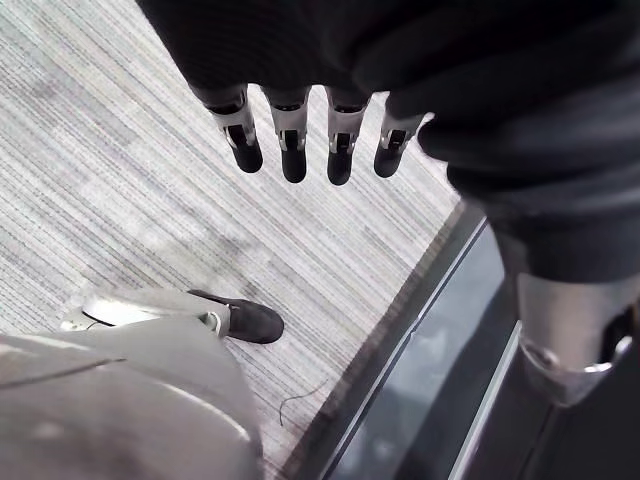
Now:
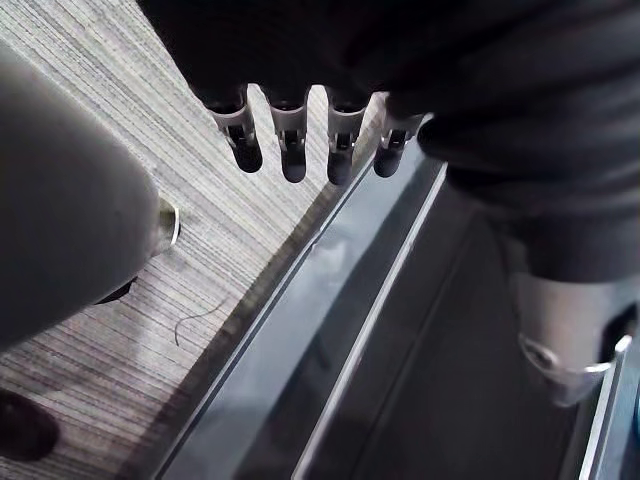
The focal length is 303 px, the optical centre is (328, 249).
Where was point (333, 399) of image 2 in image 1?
out of view
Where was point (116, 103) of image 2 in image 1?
[243, 211]
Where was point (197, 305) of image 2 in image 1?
[299, 386]
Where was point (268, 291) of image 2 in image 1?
[366, 375]
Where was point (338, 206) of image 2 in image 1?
[436, 292]
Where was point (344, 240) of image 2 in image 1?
[444, 328]
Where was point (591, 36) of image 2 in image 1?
on the gripper
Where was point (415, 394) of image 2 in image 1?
out of view
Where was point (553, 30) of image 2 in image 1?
on the gripper
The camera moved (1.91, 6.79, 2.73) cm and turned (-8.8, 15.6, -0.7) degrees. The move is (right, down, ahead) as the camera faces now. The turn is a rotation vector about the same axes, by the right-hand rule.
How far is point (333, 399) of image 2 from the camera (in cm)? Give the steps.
Match in image 1: out of view, so can't triangulate
Depth ≈ 54.0 cm
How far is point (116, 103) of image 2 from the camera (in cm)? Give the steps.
Match in image 1: (243, 211)
Lens distortion: small
Corrected for the turn = (243, 211) rotated by (8.8, -15.6, 0.7) degrees = (140, 152)
Disparity in y = 152 - 103 = 49 px
Pixels from centre = 152 - 249 = -97 px
Depth = (focal length * move down - pixels from centre * move ahead) / disparity = (303 * 6.79 - (-97) * 2.73) / 49 = (2057.37 - (-264.81)) / 49 = 2322.18 / 49 = 47.4 cm
